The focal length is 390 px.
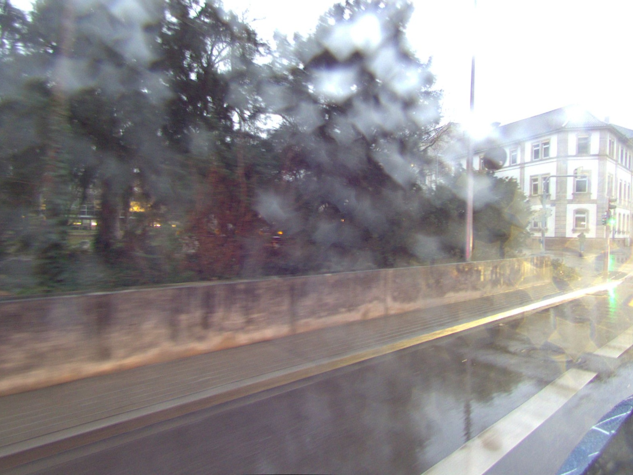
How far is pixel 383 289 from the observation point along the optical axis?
22.2 ft

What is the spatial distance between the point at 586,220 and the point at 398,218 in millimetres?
42044

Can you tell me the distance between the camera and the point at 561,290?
1061 cm

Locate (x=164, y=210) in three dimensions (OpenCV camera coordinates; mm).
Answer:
(-2858, -481, 7190)

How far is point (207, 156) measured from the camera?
25.6 feet

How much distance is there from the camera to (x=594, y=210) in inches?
1666

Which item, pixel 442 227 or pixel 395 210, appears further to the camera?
pixel 442 227

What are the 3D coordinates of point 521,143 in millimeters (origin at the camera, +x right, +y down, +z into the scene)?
(24275, -10718, 48356)

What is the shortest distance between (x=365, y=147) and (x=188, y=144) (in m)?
5.42

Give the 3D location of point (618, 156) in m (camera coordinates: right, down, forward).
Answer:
(32.10, -8.36, 44.17)

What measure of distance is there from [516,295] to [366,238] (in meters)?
3.92

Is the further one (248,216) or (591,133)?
(591,133)

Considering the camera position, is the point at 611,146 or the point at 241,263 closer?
the point at 241,263

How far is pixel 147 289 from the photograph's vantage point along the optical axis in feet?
20.9

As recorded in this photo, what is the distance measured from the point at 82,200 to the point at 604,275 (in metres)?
18.8

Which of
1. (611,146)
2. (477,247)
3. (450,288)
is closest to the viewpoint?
(450,288)

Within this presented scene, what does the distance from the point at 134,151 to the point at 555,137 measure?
153ft

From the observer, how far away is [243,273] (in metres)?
6.87

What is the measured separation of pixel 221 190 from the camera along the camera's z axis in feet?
23.7

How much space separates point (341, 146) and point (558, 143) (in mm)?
44196

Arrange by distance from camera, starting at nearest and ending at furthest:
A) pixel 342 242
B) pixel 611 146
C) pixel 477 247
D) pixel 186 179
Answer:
pixel 186 179
pixel 342 242
pixel 477 247
pixel 611 146

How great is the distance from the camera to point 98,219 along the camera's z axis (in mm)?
10190

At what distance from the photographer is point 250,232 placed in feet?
22.3
